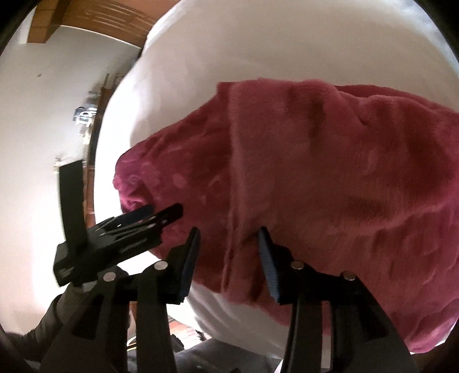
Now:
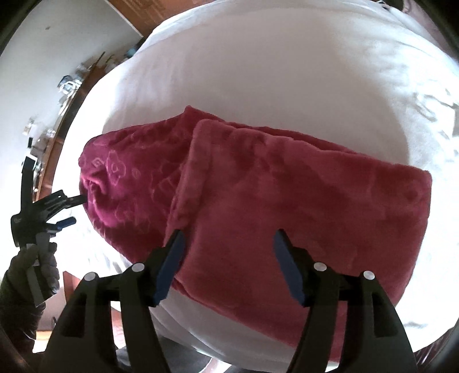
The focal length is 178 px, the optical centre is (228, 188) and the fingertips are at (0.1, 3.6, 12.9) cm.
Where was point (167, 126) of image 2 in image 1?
[201, 115]
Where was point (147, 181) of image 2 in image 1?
[194, 185]
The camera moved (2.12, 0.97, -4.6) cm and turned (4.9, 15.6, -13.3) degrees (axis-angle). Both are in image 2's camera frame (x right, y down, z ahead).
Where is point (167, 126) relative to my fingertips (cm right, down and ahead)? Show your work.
Same point in image 1: (201, 115)
Lens distortion: small
With the camera's turn undone = (201, 115) rotated by (-4.9, -15.6, 13.3) degrees = (167, 118)
Disparity in y = 118 − 126 = -8 px, too small to triangulate
Depth by eye ≈ 24.2 cm
Right of the camera ≈ -9.0 cm
Down from the camera ≈ -9.3 cm
From the fingertips = (right, down, depth) − fingertips = (-9.0, -9.3, 24.2) − (0.1, 3.6, 12.9) = (-9.1, -12.9, 11.3) cm
Would the fingertips close on that exact spot? no
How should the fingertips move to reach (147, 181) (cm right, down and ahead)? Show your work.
Same point in image 1: (194, 185)
Lens distortion: small
With the camera's turn undone = (194, 185) rotated by (-4.9, -15.6, 13.3) degrees = (140, 186)
Disparity in x = 140 − 147 = -7 px, too small to triangulate
Depth by eye ≈ 24.3 cm
Right of the camera ≈ -11.8 cm
Down from the camera ≈ -1.1 cm
From the fingertips = (right, down, depth) − fingertips = (-11.8, -1.1, 24.3) − (0.1, 3.6, 12.9) = (-11.9, -4.7, 11.4) cm
Would the fingertips close on that exact spot? no
